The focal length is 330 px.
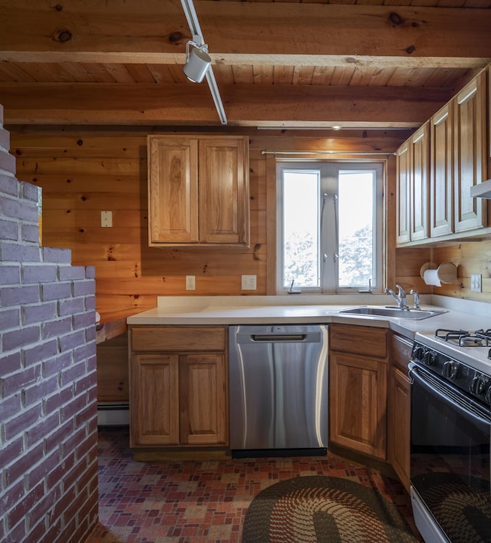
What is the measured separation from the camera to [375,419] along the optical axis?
1.93m

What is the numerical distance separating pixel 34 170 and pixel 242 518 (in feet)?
9.11

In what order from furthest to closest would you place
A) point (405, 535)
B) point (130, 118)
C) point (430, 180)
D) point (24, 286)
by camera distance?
point (130, 118) > point (430, 180) > point (405, 535) > point (24, 286)

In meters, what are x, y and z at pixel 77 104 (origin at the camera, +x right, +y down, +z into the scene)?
(-1.18, -1.18, 2.35)

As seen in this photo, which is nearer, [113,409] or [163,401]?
[163,401]

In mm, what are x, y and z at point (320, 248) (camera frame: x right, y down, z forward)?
(612, -185, 2730)

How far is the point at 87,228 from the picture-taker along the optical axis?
8.72 feet

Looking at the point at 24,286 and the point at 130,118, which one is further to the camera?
the point at 130,118

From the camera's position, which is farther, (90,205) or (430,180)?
(90,205)

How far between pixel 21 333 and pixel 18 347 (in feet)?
0.14

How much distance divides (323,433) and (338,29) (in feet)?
7.56

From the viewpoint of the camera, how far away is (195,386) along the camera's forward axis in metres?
2.06

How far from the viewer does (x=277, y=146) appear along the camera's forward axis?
2.65 m

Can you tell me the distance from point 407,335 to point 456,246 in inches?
44.1

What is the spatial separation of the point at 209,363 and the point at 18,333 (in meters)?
1.17

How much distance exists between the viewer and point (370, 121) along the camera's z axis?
7.84 feet

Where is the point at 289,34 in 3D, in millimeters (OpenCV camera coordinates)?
(229, -1229, 1732)

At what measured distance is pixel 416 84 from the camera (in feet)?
7.70

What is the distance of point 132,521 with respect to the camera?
1604 mm

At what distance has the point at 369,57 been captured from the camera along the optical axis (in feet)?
5.82

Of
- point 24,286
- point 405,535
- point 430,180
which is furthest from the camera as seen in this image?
point 430,180

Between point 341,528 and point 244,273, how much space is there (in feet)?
5.56

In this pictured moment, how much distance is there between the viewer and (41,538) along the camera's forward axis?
3.80 feet
